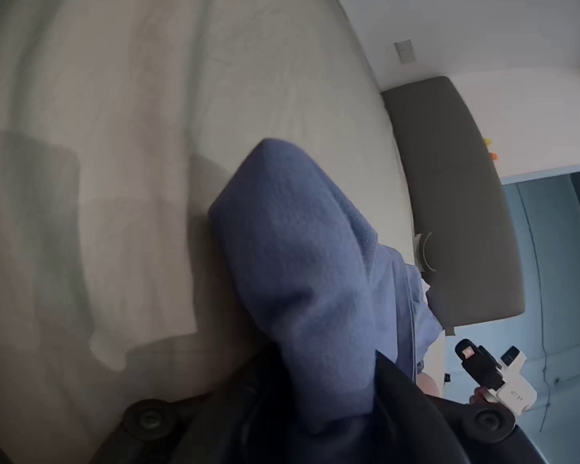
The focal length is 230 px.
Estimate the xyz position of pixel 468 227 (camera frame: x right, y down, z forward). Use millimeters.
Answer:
(779, -15, 797)

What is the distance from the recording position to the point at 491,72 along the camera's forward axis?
0.827m

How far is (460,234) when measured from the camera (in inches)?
32.19

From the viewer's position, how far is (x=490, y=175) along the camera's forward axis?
2.509 ft

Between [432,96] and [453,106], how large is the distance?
157mm

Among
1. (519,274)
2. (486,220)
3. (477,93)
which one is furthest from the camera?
(477,93)

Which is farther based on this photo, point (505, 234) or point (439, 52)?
point (439, 52)

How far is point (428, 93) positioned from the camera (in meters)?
1.048

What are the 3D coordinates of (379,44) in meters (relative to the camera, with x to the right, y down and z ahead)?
(0.482, -1.099, 0.964)

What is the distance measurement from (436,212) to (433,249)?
0.181 metres

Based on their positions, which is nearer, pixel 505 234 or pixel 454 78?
pixel 505 234

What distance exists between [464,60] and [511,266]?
1.317 meters

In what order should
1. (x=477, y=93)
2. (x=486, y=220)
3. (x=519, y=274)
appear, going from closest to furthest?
1. (x=519, y=274)
2. (x=486, y=220)
3. (x=477, y=93)

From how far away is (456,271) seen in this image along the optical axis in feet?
2.611

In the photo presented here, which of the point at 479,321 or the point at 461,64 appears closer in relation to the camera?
the point at 479,321

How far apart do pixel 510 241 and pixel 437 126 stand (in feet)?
2.374

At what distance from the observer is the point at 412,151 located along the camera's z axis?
1046 mm

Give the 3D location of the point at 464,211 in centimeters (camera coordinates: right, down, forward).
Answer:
(77.8, -9.0, 82.2)

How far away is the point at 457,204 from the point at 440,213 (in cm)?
9.7

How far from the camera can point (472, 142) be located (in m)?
0.846

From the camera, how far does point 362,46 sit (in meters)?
0.999

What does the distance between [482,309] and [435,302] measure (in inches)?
8.59

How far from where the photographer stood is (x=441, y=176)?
3.024ft
